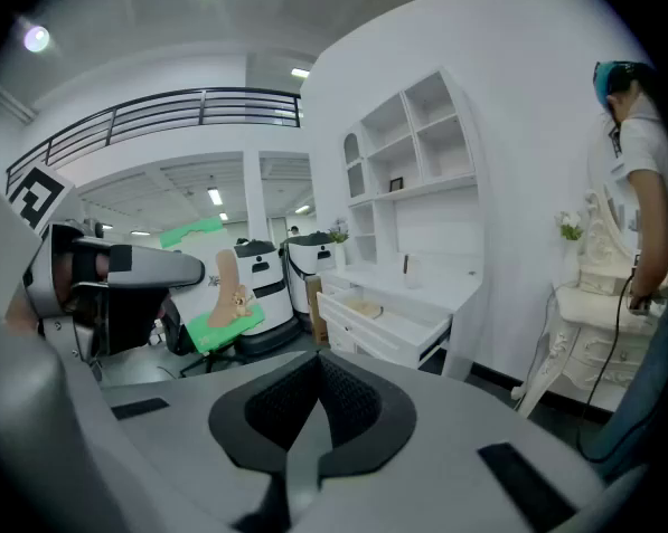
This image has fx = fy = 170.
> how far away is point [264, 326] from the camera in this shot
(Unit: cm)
148.3 centimetres
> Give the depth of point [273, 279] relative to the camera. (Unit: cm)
155.8 centimetres
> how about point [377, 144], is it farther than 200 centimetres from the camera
no
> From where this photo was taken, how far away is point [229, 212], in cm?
435.9 centimetres
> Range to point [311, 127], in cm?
219.9 centimetres
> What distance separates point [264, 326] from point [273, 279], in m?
0.461 metres
